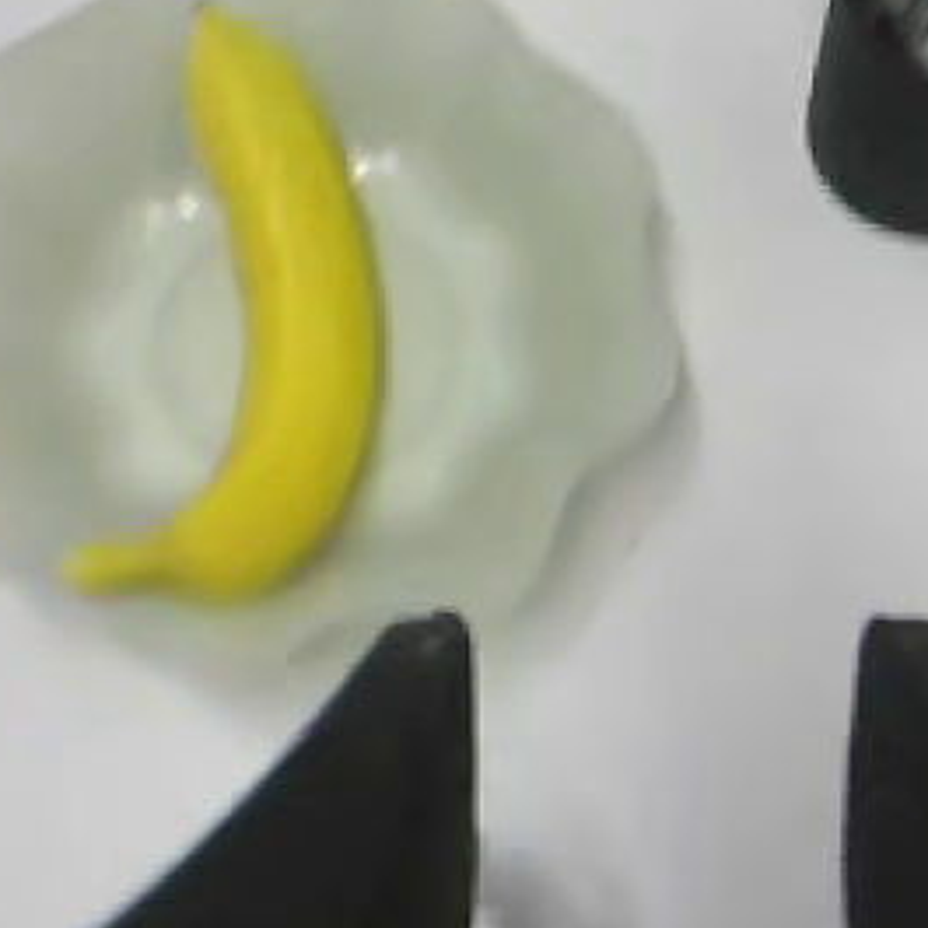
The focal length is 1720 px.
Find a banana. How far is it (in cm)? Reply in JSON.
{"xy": [278, 492], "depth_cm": 44.7}
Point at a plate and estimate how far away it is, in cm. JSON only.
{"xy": [50, 316], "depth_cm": 49.6}
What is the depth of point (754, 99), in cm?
54.0
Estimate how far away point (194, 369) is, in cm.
50.4
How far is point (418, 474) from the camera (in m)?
0.480
